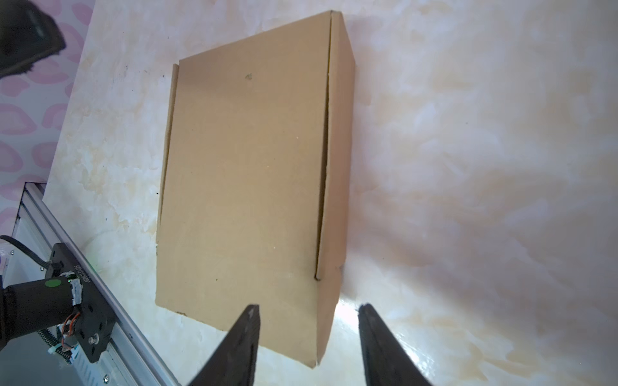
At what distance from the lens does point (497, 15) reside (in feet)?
0.460

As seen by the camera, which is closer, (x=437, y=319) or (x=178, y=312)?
(x=437, y=319)

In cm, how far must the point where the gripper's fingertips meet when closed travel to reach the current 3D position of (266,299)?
5.2

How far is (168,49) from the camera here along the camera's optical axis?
286 millimetres

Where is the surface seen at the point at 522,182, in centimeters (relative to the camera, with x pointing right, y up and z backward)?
(13.0, 0.6, -13.0)

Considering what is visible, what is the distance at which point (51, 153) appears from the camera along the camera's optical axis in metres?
0.473

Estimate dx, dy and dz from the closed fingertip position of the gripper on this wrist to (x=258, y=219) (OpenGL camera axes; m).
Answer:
(-0.031, 0.035, -0.050)

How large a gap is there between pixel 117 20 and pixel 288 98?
0.411m

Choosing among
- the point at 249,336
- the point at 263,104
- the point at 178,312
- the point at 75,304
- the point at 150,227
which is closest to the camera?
the point at 249,336

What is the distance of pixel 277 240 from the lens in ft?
0.450

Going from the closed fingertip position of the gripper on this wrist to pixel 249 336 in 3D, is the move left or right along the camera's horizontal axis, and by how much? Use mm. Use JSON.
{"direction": "left", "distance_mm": 20}

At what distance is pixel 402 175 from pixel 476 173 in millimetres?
44

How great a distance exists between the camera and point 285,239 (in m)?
0.135

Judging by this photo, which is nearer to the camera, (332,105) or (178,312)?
(332,105)

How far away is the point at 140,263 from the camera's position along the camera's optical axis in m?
0.281

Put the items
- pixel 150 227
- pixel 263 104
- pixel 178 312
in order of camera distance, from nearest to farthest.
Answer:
pixel 263 104, pixel 178 312, pixel 150 227

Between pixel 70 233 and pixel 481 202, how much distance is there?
0.565 metres

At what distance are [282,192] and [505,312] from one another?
151mm

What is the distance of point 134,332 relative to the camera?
10.86 inches

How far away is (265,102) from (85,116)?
16.73 inches

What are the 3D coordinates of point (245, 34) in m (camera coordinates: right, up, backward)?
(-0.065, 0.160, -0.231)

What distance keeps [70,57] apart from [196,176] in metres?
0.550

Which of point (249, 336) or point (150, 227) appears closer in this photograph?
point (249, 336)

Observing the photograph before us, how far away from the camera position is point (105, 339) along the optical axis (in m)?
0.291

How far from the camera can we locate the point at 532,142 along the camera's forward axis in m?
0.129

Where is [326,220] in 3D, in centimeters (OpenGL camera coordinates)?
(1.1, -1.5, -12.6)

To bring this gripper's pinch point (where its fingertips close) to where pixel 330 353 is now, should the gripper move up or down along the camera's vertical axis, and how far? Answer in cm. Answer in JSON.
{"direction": "down", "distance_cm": 6.8}
